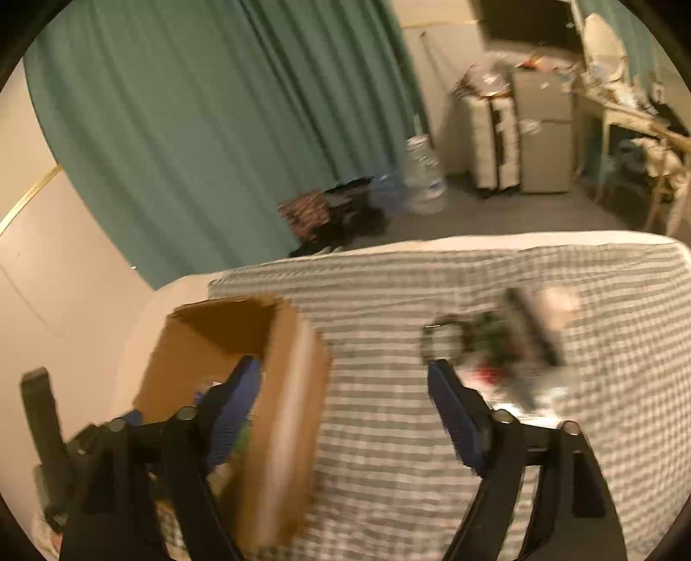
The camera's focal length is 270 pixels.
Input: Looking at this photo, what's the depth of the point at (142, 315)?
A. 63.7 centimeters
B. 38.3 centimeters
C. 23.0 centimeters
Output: A
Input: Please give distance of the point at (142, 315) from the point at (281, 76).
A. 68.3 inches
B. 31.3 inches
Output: A
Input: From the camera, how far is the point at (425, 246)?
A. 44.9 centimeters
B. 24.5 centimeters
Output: A
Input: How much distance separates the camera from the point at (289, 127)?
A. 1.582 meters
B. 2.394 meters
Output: A
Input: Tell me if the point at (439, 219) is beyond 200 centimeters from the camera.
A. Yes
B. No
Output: B
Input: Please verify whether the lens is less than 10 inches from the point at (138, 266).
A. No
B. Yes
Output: A
